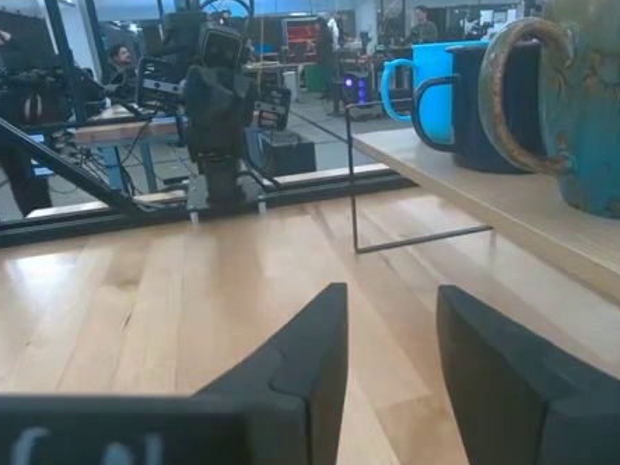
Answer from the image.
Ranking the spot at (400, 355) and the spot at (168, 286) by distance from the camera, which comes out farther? spot at (168, 286)
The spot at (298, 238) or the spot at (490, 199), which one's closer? spot at (490, 199)
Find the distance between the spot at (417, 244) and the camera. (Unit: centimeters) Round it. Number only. 60
